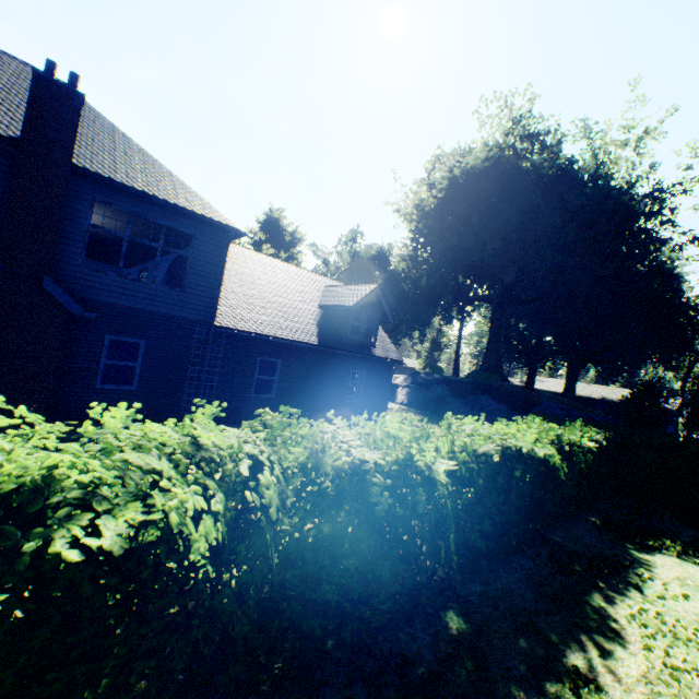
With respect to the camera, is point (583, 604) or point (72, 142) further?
point (72, 142)

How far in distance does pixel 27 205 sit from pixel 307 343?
9405mm

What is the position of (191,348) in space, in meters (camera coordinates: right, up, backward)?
(-5.43, 0.02, -12.03)

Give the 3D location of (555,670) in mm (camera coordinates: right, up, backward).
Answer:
(2494, -3884, -4234)

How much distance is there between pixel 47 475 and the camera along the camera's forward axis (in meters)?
2.18

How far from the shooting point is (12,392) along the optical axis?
8711 mm

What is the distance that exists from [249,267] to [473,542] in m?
14.8

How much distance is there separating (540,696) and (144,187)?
1383 cm

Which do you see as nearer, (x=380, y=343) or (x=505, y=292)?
(x=380, y=343)

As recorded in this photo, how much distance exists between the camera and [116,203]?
10.2 meters

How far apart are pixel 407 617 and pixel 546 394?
1143 inches

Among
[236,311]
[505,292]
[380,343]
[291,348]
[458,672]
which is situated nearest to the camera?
[458,672]

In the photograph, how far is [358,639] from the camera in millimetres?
4109

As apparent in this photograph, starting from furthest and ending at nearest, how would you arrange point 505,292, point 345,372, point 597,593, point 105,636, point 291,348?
point 505,292, point 345,372, point 291,348, point 597,593, point 105,636

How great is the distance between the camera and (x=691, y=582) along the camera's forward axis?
276 inches

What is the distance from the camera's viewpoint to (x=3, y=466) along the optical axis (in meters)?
2.02

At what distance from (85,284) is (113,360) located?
231cm

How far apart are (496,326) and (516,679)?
43.5m

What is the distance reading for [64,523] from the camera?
199 centimetres

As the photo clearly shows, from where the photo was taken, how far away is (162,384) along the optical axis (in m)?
11.5

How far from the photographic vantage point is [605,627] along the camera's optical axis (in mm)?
5148

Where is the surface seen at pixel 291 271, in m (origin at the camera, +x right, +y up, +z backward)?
(-3.23, 4.32, -19.34)

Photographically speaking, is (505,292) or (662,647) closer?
(662,647)
